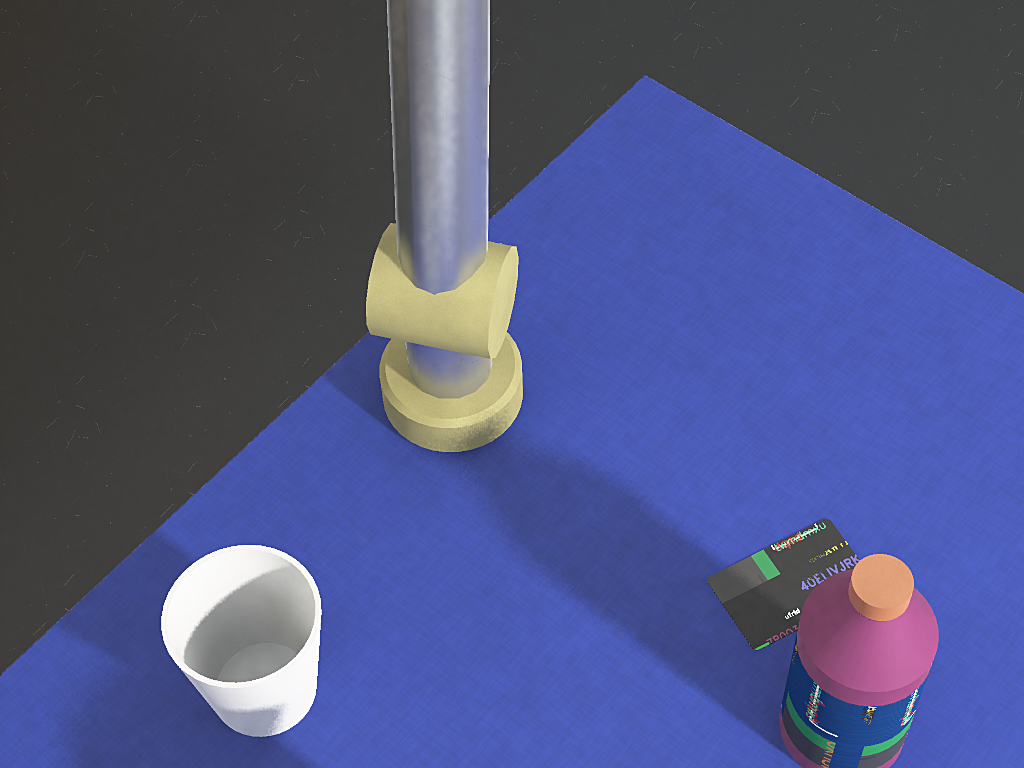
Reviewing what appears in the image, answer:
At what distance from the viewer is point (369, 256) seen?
2.31 m

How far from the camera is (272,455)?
1.16 meters

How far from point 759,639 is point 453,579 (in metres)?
0.18

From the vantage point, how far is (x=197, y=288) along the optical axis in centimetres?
229.1

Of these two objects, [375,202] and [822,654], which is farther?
[375,202]

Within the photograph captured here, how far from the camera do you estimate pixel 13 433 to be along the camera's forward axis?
7.146ft

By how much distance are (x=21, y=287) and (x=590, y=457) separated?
132.5 cm

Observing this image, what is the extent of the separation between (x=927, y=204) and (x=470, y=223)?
142.0cm

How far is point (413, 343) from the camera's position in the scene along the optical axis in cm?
110.6

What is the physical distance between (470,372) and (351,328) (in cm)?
114.1

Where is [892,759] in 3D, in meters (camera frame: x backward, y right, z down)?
(-1.027, 0.208, 0.205)

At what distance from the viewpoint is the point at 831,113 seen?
2.42 meters

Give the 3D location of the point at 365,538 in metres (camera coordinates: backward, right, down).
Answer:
(-1.126, -0.088, 0.093)

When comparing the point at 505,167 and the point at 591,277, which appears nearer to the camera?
the point at 591,277

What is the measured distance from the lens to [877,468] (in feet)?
3.75

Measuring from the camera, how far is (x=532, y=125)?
7.961ft

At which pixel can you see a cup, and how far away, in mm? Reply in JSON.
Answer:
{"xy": [247, 636], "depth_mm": 1077}

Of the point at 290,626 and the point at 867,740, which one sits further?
the point at 290,626
